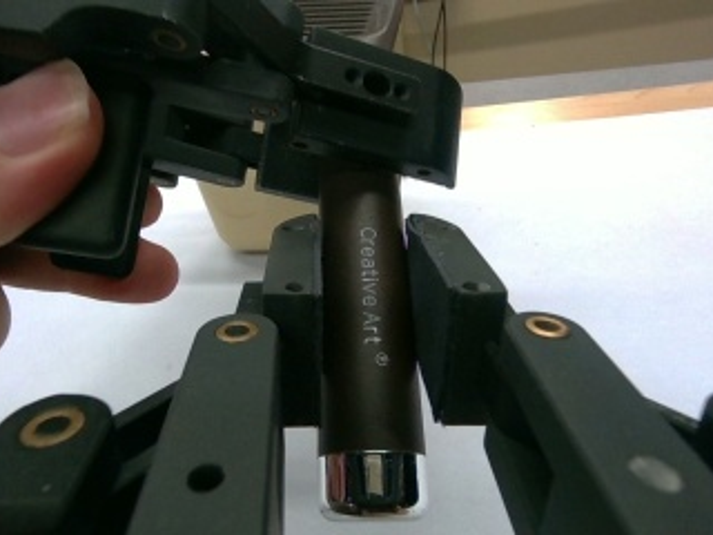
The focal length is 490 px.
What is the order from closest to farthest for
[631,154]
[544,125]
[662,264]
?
[662,264] < [631,154] < [544,125]

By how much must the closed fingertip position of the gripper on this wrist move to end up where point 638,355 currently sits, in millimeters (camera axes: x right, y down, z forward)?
(112, 29, 90)

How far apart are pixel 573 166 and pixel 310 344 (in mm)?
307

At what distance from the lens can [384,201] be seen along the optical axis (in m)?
0.102

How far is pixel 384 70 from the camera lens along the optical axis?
84 millimetres

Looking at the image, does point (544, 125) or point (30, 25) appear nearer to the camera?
point (30, 25)

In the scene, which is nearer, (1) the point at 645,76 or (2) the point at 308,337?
(2) the point at 308,337

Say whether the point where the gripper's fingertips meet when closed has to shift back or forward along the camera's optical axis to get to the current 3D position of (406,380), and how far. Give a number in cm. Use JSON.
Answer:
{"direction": "back", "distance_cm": 2.9}

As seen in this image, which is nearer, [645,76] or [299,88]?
[299,88]

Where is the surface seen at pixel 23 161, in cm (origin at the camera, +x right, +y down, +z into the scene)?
(-5.7, -1.8, 7.9)

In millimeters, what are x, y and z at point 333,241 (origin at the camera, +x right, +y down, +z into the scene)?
(-5, -5, 96)

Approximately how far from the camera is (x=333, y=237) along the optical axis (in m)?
0.097

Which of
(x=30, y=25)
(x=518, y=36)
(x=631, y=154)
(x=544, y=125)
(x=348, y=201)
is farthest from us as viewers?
(x=518, y=36)

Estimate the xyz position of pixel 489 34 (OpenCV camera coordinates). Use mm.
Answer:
(418, -736, 1550)

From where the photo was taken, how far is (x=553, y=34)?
1.527 m

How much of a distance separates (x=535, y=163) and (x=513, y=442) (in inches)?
12.06

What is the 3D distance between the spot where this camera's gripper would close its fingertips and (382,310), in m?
0.024

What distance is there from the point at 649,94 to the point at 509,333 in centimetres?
47.8

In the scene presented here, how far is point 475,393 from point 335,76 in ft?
0.190

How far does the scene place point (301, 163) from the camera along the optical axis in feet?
0.418

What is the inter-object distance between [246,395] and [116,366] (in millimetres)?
218

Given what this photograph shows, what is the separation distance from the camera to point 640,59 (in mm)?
1552

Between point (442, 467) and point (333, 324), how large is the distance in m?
0.114

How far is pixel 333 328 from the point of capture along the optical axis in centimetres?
8.8

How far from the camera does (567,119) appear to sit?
43.7cm

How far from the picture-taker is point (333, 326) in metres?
0.088

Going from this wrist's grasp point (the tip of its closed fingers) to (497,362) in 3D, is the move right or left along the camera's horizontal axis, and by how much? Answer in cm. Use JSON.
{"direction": "right", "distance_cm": 1.9}
